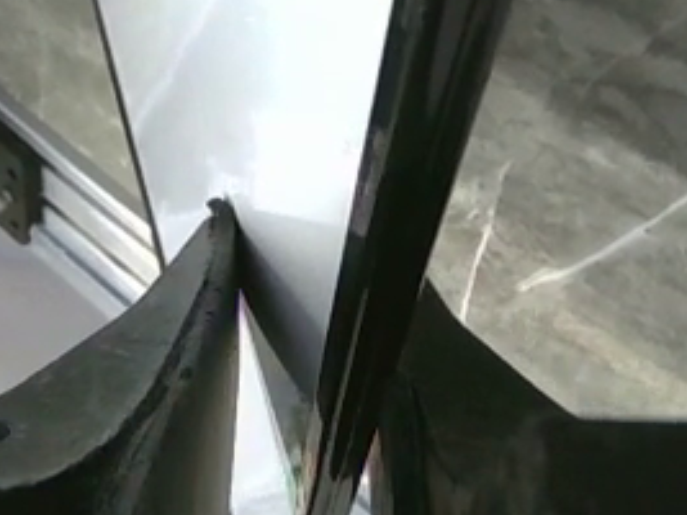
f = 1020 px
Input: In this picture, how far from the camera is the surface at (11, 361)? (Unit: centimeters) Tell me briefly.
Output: About 68.4 cm.
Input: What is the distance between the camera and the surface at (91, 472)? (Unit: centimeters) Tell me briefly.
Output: Estimated at 6.9 cm.
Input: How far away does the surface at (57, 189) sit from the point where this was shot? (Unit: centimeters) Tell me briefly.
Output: 50.9 cm or so.
